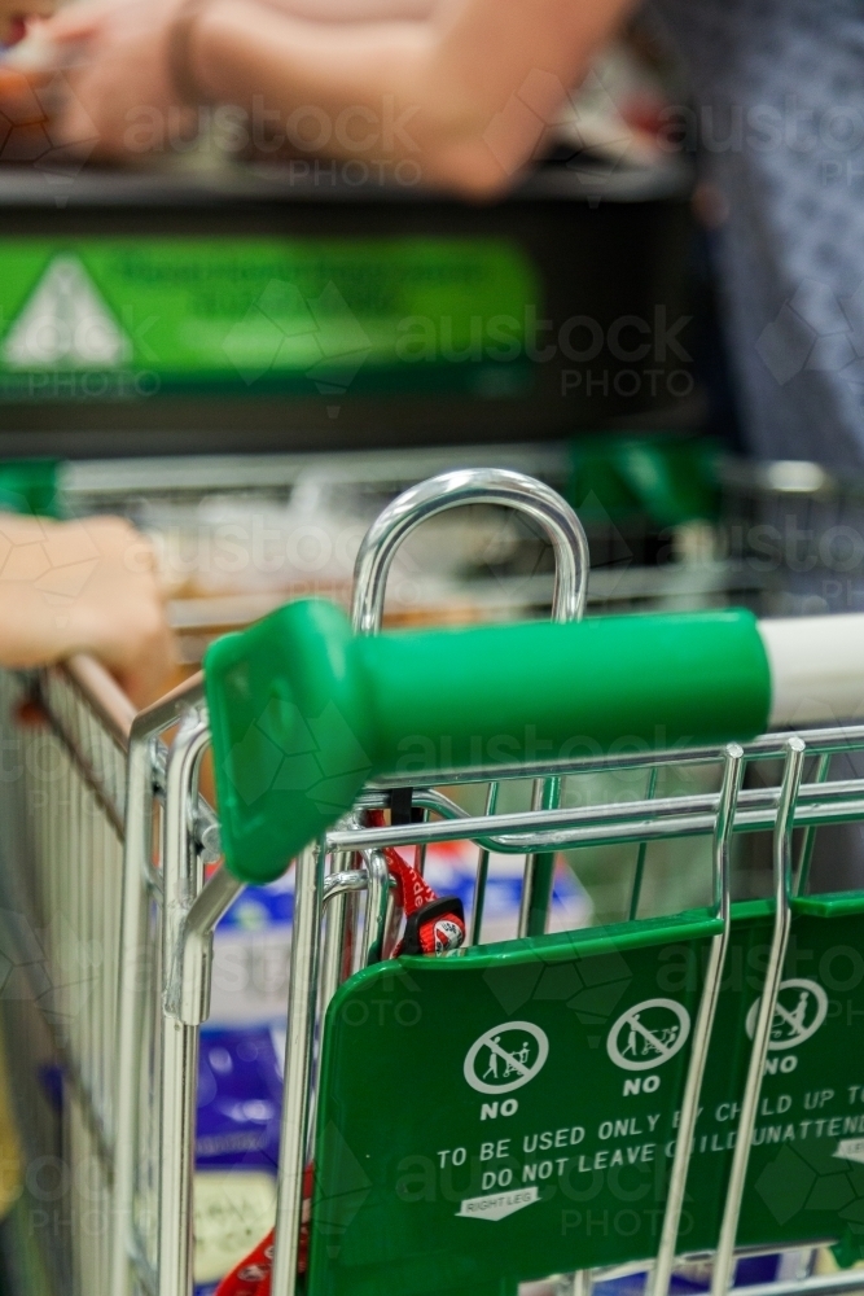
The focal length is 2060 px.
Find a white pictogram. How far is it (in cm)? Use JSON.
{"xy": [648, 1034], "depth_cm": 63.8}
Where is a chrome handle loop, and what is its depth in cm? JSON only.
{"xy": [470, 494], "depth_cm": 61.4}
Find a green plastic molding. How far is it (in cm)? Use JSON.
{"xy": [454, 705], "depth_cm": 52.0}
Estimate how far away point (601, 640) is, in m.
0.536
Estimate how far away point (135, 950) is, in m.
0.680
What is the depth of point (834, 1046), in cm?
66.1
